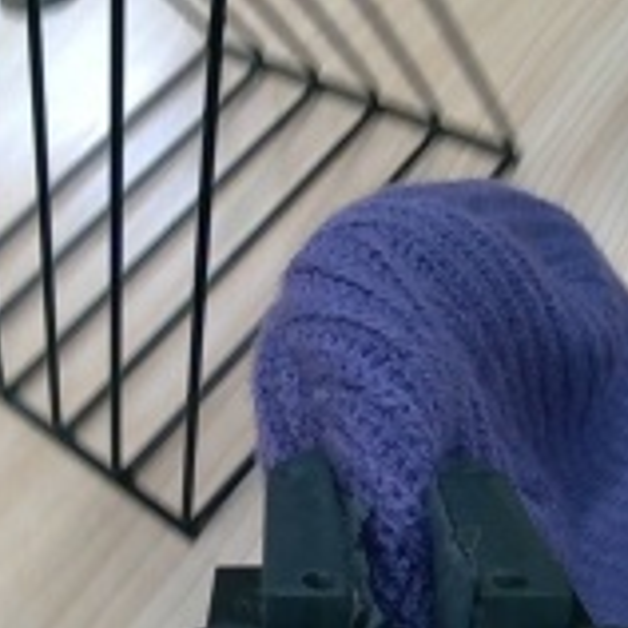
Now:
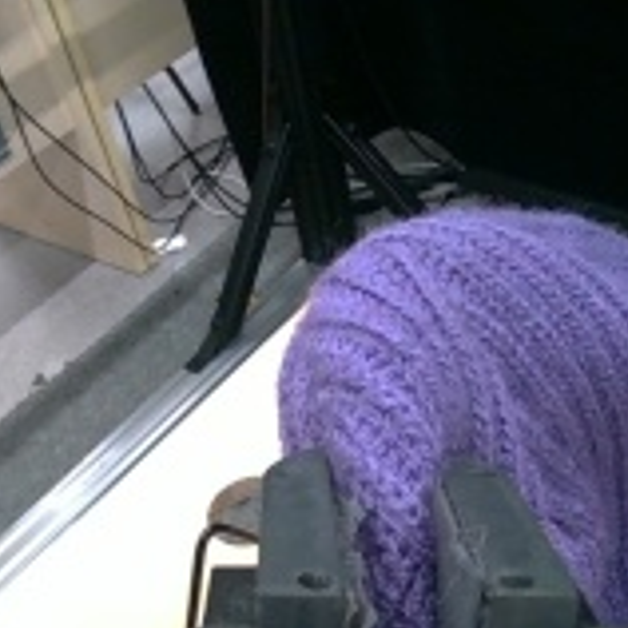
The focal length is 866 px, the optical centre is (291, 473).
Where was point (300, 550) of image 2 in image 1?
on the gripper
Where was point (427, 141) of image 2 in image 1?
out of view
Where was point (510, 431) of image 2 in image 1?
moved
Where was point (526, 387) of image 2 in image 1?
moved
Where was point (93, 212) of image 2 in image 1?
out of view
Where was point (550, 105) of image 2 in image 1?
out of view
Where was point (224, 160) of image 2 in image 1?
out of view
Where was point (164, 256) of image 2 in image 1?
out of view
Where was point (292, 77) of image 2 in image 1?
out of view
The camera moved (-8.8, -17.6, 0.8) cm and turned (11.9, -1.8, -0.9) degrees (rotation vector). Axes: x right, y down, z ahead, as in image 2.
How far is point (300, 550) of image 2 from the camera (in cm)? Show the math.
In image 1: it moves with the camera, so can't triangulate
Depth by eye ≈ 8.3 cm
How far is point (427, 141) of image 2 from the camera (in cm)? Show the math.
In image 1: out of view, so can't triangulate
Depth by eye ≈ 162.0 cm
